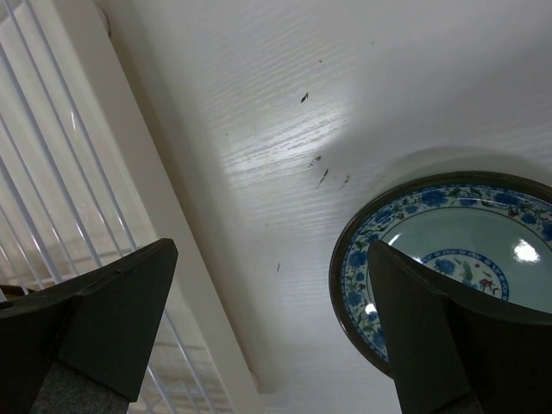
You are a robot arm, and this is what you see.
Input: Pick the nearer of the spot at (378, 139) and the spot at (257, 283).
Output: spot at (378, 139)
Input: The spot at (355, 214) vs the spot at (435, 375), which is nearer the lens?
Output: spot at (435, 375)
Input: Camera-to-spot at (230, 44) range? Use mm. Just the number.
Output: 209
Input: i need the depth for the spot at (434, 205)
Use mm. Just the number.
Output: 188
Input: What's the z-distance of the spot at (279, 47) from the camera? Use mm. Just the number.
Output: 198
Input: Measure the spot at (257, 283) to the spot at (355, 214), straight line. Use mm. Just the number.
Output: 107
